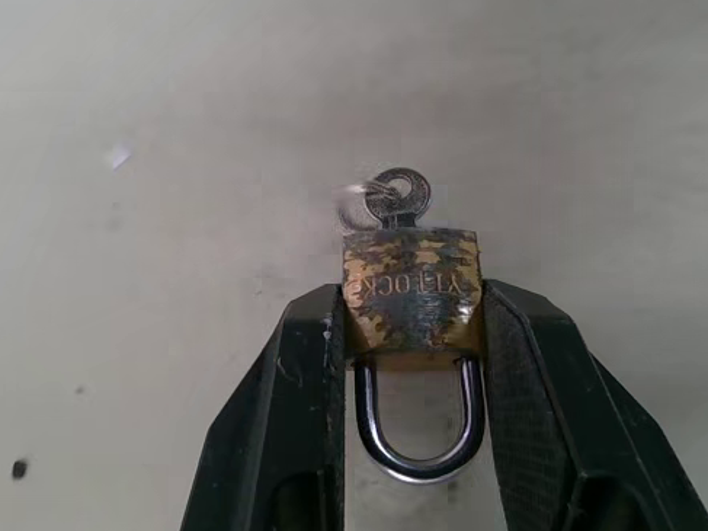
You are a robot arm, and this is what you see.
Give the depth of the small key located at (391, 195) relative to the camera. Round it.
Close to 10cm.

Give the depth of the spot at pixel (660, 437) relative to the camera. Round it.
Close to 6cm.

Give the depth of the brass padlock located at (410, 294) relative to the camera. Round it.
Close to 9cm.

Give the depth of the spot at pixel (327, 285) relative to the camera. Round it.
Close to 10cm.

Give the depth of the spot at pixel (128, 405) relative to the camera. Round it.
Close to 11cm.

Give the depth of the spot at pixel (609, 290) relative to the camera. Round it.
Close to 11cm.

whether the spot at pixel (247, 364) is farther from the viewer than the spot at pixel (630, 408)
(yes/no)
Yes

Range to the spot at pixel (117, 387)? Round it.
11cm or so.

